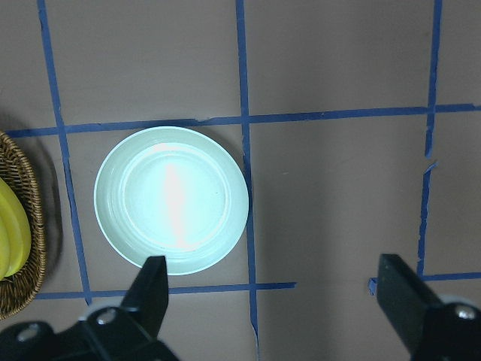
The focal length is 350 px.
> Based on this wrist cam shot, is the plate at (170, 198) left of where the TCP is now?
yes
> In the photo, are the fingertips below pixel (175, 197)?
yes
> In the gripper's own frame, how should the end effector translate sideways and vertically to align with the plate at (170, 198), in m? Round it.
left: 0.12, then down: 0.05
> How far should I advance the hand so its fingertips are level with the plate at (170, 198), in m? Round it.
0.30
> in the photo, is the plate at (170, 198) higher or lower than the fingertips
higher
